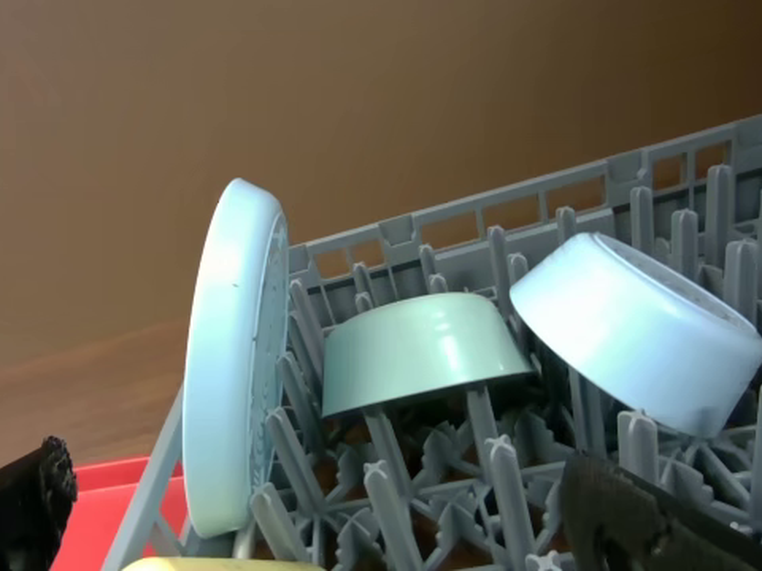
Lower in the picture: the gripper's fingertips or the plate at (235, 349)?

In the picture, the gripper's fingertips appear lower than the plate at (235, 349).

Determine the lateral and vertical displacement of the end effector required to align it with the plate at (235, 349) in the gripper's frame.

Move the gripper 3.3 cm to the left and 4.0 cm down.

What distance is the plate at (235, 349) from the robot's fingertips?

It's 11.9 cm.

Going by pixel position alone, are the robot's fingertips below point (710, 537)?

No.

